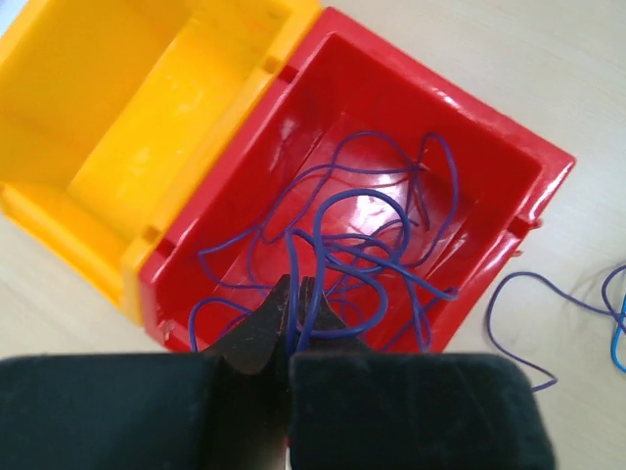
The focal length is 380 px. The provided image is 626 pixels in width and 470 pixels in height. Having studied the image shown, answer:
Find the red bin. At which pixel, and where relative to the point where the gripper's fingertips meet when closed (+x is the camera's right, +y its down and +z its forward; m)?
(553, 166), offset (0.097, -0.044, -0.004)

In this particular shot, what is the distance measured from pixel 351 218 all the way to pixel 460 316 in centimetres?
9.5

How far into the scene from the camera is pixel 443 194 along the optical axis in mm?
223

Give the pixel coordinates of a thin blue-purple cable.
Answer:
(372, 225)

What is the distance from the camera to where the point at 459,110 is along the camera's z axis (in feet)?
0.504

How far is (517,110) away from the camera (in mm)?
225

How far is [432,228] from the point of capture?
22.3cm

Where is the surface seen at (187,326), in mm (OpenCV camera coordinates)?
(-68, 46, 203)

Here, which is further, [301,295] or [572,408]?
[572,408]

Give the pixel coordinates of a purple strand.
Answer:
(488, 321)

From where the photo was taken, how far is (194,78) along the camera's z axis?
0.245 metres

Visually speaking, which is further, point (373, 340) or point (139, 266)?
point (373, 340)

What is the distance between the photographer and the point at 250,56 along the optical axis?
0.241m

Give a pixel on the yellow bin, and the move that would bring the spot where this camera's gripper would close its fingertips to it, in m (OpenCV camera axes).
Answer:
(147, 98), offset (-0.103, -0.108, 0.097)

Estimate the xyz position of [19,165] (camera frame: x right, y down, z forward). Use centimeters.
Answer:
(-16.6, -4.2, 21.2)

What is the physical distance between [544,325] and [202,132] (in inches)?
9.21

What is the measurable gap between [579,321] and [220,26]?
27.3cm

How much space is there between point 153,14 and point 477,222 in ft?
0.721

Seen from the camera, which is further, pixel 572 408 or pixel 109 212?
pixel 109 212

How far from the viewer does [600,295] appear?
0.695 ft

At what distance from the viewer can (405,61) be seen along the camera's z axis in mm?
157
